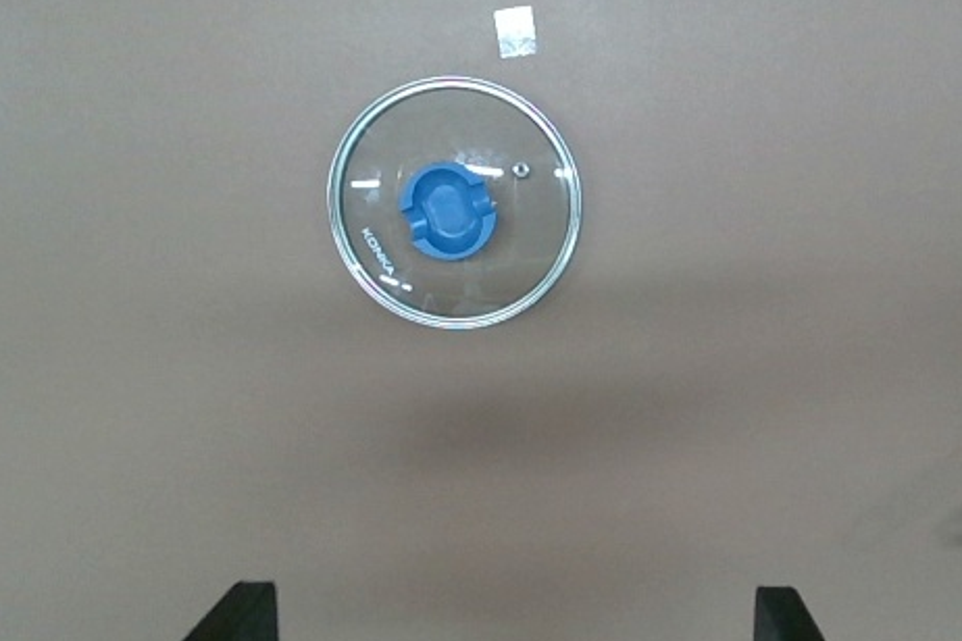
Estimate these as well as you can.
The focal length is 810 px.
[request] Planning a pinch grasp: is the blue knob at (446, 202) narrower than the 3.2 inches finger gap? Answer yes or no.
[reply] yes
[request] What is the distance between the camera and the blue knob at (446, 202) in inches?
[reply] 19.8 inches
